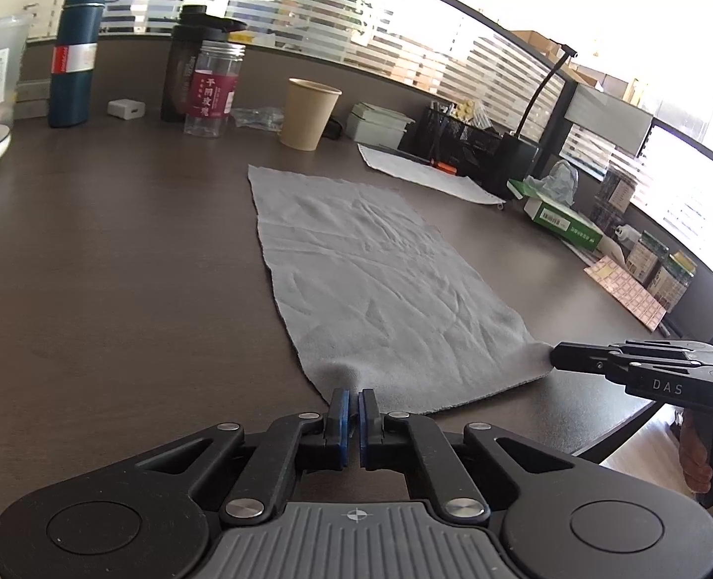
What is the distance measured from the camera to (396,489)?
14.3 cm

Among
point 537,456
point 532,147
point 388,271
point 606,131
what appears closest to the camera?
point 537,456

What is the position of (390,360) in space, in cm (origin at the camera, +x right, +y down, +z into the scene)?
(1.9, 4.0, 20.9)

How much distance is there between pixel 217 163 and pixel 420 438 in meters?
0.371

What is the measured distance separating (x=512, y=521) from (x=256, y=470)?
0.172 feet

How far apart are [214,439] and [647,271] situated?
2.414 feet

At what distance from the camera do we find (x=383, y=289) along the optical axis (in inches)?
10.49

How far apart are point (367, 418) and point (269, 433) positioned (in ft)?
0.116

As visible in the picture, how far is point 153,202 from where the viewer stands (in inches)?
10.60

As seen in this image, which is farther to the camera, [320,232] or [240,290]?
[320,232]

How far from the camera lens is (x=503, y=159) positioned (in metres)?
0.633

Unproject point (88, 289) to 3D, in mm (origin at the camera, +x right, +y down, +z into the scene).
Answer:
(-153, -3, 174)

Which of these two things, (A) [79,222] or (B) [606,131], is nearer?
(A) [79,222]

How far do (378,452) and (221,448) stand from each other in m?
0.044

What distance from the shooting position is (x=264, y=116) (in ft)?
1.820

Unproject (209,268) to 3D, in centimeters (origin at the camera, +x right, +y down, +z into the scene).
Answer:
(-9.3, -1.4, 22.4)

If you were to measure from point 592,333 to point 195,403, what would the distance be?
0.370 meters

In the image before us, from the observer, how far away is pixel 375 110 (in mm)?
615

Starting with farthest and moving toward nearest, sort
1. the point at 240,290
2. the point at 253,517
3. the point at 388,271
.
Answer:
the point at 388,271 > the point at 240,290 > the point at 253,517

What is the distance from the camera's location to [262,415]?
0.154 metres

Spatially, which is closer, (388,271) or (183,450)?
(183,450)

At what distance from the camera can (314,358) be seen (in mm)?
192

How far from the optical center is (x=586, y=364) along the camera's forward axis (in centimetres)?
22.3
